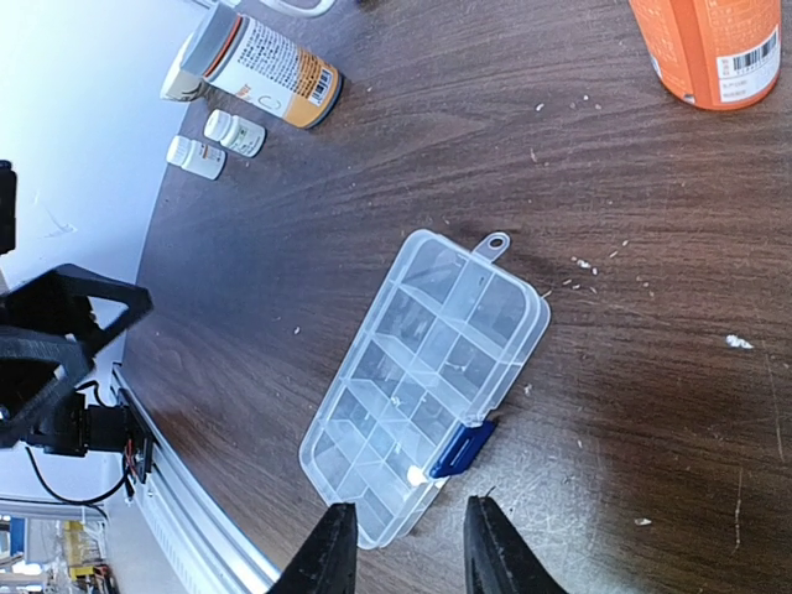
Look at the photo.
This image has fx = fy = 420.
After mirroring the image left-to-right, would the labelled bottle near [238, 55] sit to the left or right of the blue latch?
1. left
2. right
2.
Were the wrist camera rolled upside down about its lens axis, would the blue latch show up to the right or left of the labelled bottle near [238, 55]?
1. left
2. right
1.
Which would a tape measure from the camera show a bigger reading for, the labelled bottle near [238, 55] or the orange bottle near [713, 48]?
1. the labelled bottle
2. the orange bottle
1.
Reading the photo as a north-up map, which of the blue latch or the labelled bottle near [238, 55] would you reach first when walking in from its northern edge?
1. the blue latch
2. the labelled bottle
2.
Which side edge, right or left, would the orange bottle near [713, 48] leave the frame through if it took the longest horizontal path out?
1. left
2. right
1.
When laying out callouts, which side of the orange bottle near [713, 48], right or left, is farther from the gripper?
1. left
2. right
2.
